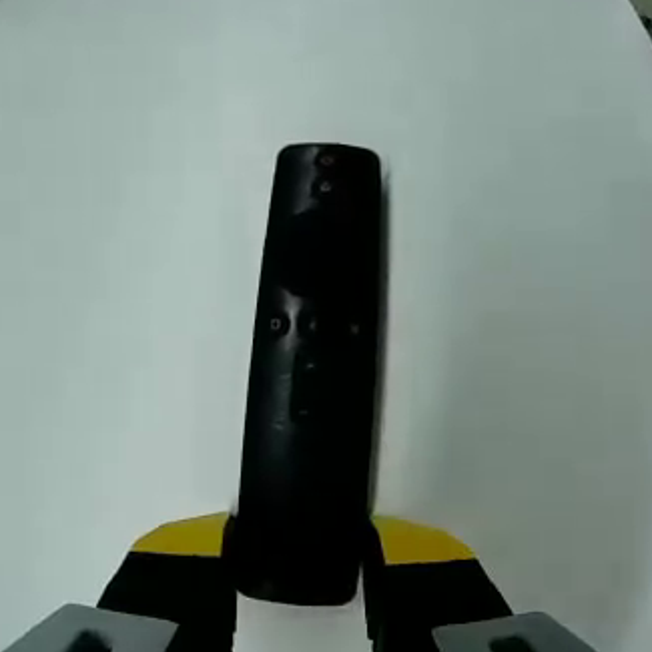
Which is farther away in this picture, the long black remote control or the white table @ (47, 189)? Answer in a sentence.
The white table is the more distant one.
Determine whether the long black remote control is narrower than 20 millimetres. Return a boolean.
False
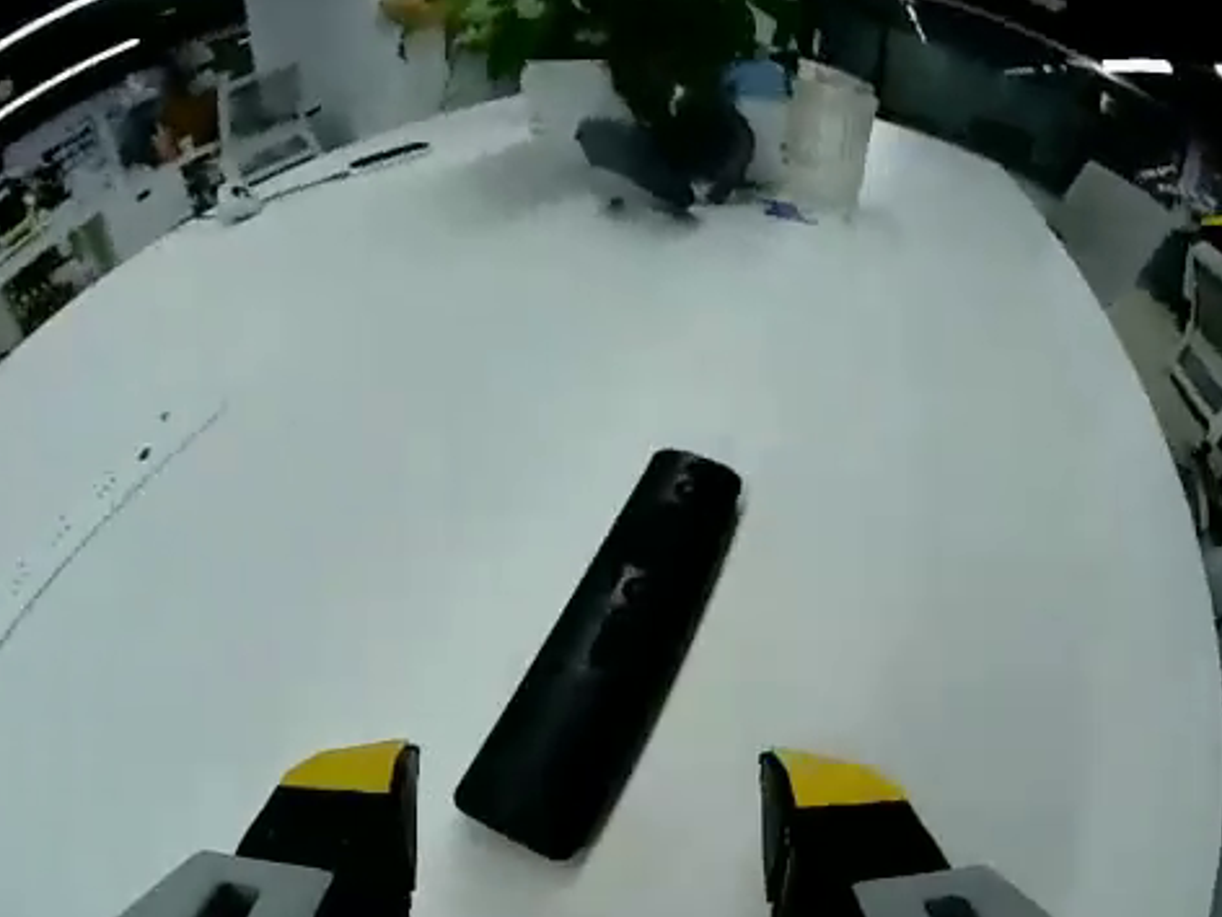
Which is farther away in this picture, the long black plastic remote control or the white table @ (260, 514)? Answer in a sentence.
The white table is the more distant one.
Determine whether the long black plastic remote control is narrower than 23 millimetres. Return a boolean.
False
